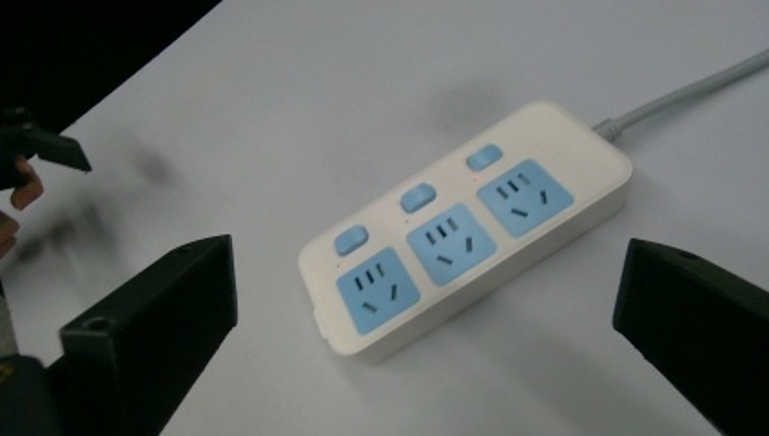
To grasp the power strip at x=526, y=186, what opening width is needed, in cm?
7.2 cm
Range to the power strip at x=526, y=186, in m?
0.190 m
